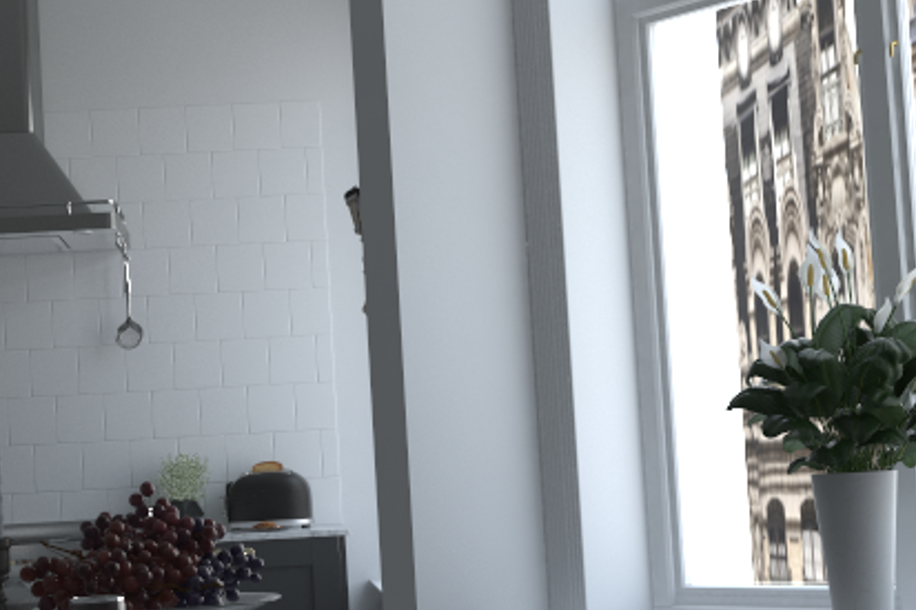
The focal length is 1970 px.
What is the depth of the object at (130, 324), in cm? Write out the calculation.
Opposite edges: (127, 260), (118, 346)
True size ≈ 30.2 cm
Size in the image = √((127 - 118)² + (346 - 260)²) = 86 px
Distance from the camera = focal length · true size / size in the image = 1970 · 30.2 / 86 = 691.8 cm
